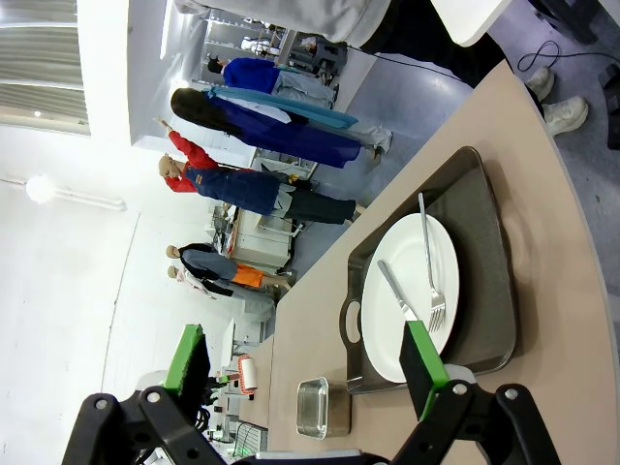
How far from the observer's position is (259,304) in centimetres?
555.2

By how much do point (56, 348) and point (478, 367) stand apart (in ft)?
18.301

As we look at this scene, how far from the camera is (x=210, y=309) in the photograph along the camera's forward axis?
5380 millimetres

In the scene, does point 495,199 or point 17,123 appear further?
point 17,123

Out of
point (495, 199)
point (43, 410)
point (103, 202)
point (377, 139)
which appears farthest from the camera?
point (103, 202)

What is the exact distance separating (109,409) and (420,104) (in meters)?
2.289

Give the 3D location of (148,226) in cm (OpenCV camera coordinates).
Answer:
(-275.7, -20.4, 553.9)

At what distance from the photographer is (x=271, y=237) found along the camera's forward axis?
4.735m

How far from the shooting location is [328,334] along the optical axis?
81.8 cm

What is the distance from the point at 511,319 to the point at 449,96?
1764 millimetres

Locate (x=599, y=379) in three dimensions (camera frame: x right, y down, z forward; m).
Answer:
(0.252, 0.123, 0.214)

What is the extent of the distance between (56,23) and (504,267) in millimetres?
4651

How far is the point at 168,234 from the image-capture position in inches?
221.59

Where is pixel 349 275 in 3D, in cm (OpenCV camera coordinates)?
(7.9, 7.7, 72.5)

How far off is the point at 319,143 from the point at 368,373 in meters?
1.842

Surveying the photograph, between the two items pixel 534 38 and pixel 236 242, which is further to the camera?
pixel 236 242

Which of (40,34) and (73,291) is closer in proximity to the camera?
(40,34)

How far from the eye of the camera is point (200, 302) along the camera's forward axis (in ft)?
17.563

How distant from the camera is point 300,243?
4595mm

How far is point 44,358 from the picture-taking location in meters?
3.862

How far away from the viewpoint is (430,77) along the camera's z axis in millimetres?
1971

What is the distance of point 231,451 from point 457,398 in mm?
3052

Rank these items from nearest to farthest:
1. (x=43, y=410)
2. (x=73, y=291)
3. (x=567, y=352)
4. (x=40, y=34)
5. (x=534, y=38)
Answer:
1. (x=567, y=352)
2. (x=534, y=38)
3. (x=40, y=34)
4. (x=43, y=410)
5. (x=73, y=291)
